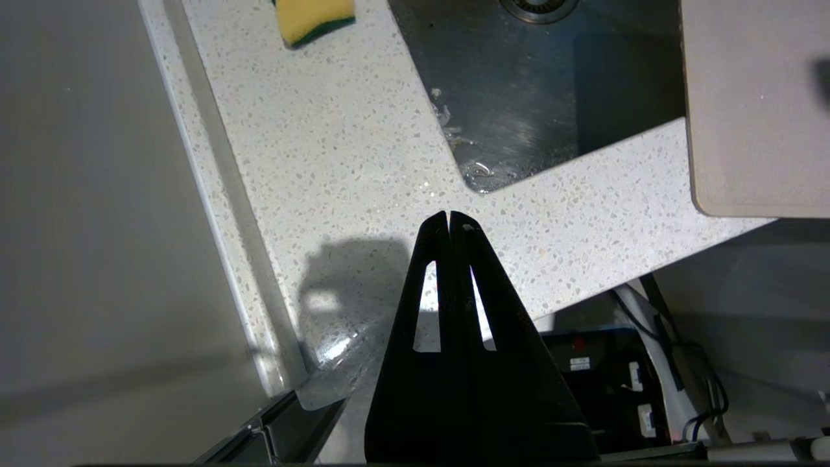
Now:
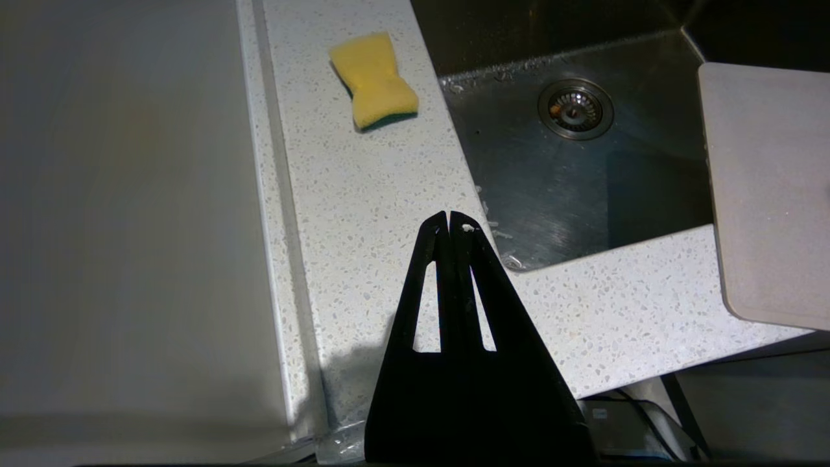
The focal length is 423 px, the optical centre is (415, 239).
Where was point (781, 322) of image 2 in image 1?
[747, 214]
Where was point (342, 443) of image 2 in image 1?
[324, 386]
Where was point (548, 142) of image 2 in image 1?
[509, 29]
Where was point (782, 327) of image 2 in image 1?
[748, 218]
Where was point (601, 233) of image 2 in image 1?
[570, 127]
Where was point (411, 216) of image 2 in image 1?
[362, 143]
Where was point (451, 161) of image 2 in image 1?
[400, 73]
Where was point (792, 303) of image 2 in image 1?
[758, 193]
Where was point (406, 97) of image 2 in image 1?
[340, 0]
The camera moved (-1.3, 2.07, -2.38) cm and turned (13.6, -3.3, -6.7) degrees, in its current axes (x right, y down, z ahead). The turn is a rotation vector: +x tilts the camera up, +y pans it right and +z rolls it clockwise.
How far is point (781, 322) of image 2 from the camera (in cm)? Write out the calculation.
Match in image 1: (747, 214)
Lens distortion: small
Corrected for the turn = (747, 214) rotated by (-13.6, 3.3, 6.7) degrees = (792, 360)
Shift in y = 360 - 322 = 38 px
Pixels from centre = 360 - 239 = 121 px
Depth = (focal length * move down - pixels from centre * move ahead) / shift = (423 * 2.07 - 121 * (-2.38)) / 38 = (875.61 - (-287.98)) / 38 = 1163.59 / 38 = 30.6 cm
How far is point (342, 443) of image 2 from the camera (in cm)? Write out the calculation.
Match in image 1: (324, 386)
Lens distortion: small
Corrected for the turn = (324, 386) rotated by (-13.6, 3.3, 6.7) degrees = (316, 496)
Shift in y = 496 - 443 = 53 px
Pixels from centre = 496 - 239 = 257 px
Depth = (focal length * move down - pixels from centre * move ahead) / shift = (423 * 2.07 - 257 * (-2.38)) / 53 = (875.61 - (-611.66)) / 53 = 1487.27 / 53 = 28.1 cm
